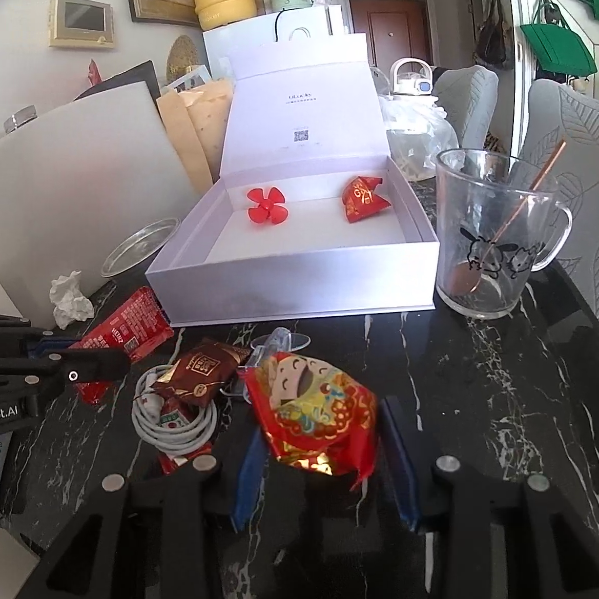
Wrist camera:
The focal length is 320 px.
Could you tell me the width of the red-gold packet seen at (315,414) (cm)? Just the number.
4.5
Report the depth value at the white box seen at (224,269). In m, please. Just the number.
0.213
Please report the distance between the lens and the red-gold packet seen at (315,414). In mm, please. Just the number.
100
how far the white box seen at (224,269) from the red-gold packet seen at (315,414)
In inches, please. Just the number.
5.8
